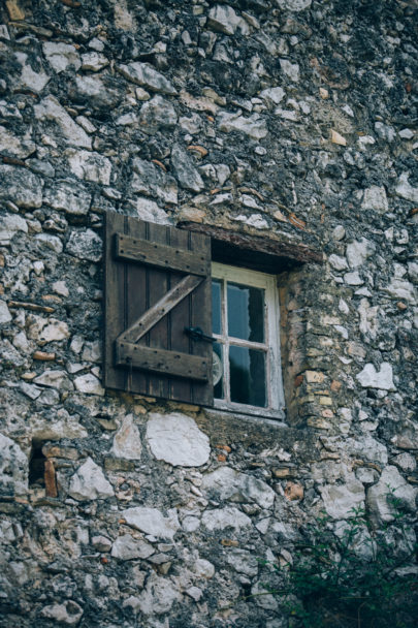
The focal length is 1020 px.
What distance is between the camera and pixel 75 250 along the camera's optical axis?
5914 mm

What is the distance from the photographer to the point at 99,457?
556 centimetres

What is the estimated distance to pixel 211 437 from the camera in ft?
19.6

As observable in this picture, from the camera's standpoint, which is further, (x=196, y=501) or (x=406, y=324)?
(x=406, y=324)

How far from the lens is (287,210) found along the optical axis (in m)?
6.81

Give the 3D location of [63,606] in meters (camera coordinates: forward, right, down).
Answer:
(5.12, -0.73, 1.47)

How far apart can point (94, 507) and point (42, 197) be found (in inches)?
71.0

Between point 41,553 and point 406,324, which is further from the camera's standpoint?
point 406,324

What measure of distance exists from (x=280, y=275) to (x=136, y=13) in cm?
195

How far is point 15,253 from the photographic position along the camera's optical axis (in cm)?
574

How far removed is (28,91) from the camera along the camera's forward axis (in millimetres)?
6090

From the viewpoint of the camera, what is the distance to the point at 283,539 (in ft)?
19.5

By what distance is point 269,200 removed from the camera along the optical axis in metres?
6.75

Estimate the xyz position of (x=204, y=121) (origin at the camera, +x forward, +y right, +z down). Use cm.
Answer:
(666, -3, -125)

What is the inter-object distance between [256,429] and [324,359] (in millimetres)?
747

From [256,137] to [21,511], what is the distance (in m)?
3.00

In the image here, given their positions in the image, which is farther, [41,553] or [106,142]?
[106,142]

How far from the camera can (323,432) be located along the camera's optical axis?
6379 millimetres

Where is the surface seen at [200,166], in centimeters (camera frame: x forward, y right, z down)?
(654, -5, -94)

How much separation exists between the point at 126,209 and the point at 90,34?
3.83 feet

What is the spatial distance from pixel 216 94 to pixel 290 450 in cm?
239
